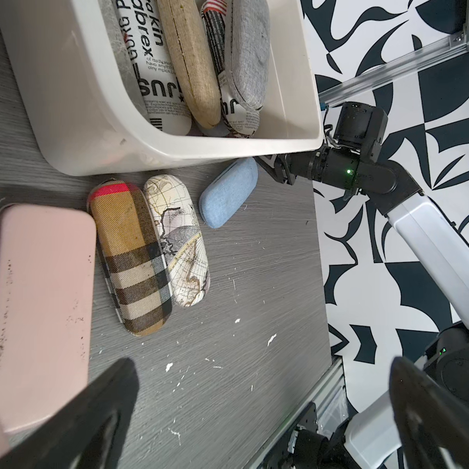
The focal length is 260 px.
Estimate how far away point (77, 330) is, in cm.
22.9
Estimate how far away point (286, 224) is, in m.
0.63
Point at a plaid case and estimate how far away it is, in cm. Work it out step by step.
Pixel: (117, 207)
Edge pixels: (109, 181), (153, 332)
Span in the image = sqrt((153 - 109)^2 + (332 - 181)^2) = 157 px
Physical span ≈ 15.7 cm
Distance from the camera = focal length * physical span / span in the image = 260 * 15.7 / 157 = 26.0 cm
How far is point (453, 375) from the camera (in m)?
0.33
